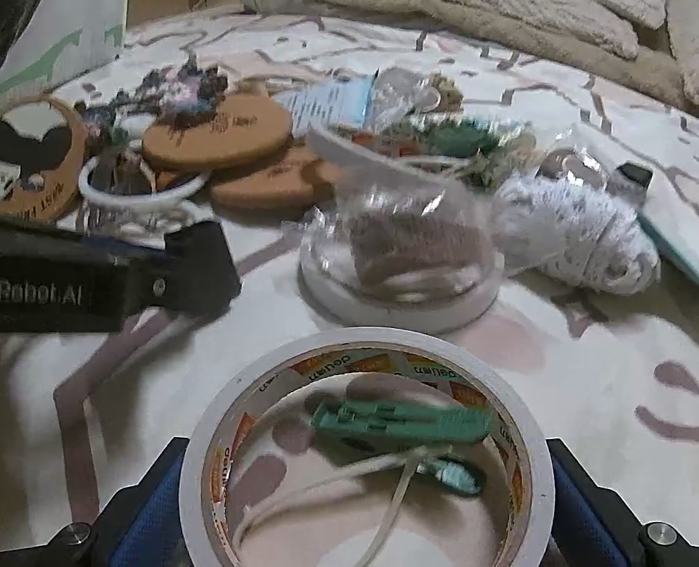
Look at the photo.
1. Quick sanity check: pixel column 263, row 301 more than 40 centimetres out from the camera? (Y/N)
N
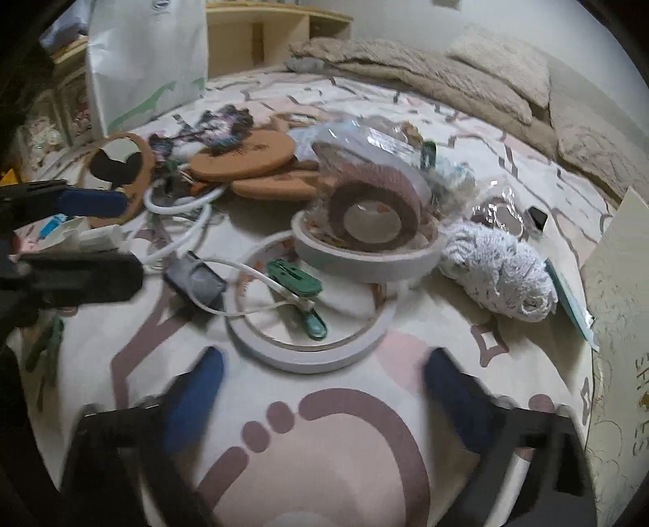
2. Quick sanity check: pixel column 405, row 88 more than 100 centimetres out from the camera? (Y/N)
N
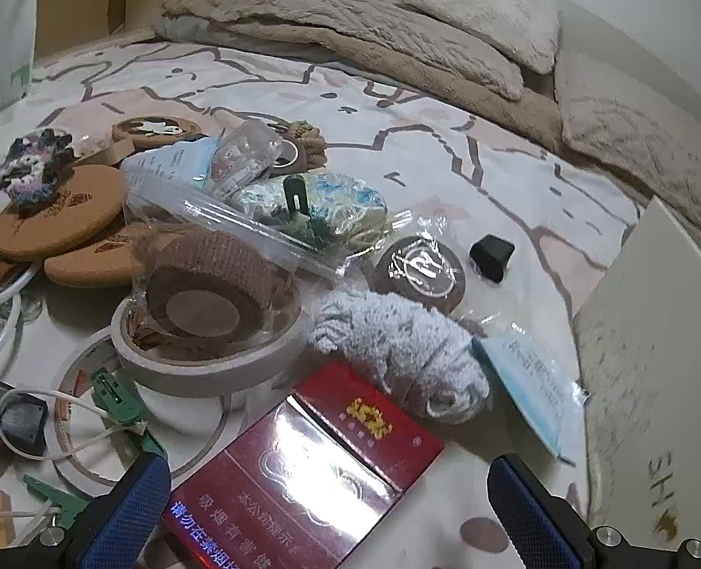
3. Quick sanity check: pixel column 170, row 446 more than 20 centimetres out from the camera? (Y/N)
N
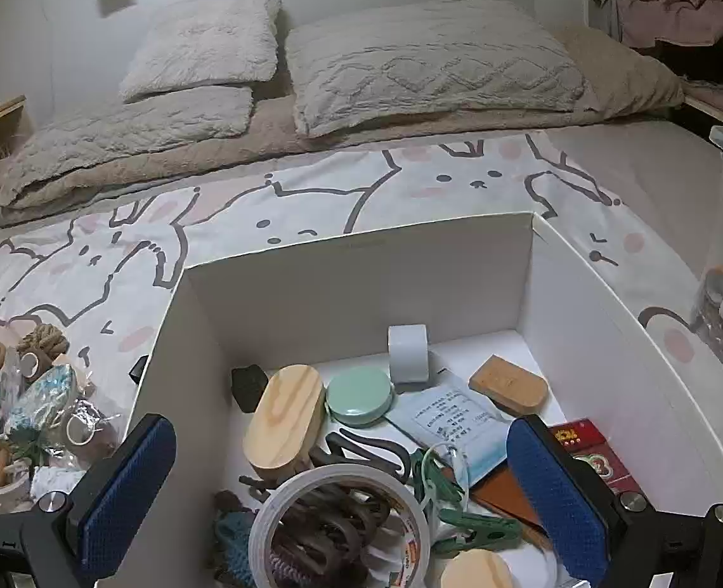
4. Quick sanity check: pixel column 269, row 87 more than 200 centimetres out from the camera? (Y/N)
N
